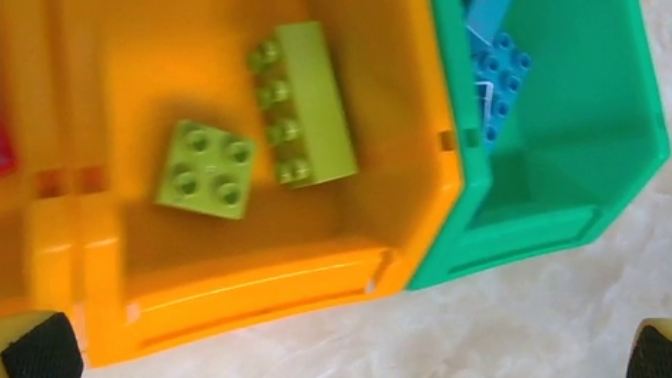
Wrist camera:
How far must you still advance to be level with the green bin at pixel (592,33)?
=> 198 mm
Is the tool tip left of the green bin at pixel (592,33)?
=> yes
